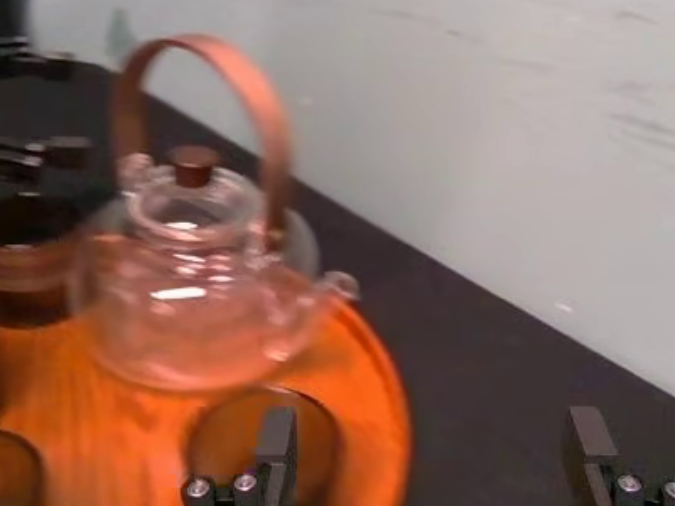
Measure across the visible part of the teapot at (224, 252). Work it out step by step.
True size ≈ 18.1 cm
Edges: (224, 43), (224, 387)
Size in pixels = 387 − 43 = 344 px
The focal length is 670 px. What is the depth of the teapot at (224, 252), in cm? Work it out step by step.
Distance = focal length × true size ÷ size in pixels = 670 × 18.1 ÷ 344 = 35.3 cm
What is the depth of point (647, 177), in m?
0.419
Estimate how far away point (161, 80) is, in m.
0.785
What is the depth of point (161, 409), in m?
0.359
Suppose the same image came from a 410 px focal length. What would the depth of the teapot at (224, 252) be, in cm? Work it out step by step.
Distance = focal length × true size ÷ size in pixels = 410 × 18.1 ÷ 344 = 21.6 cm
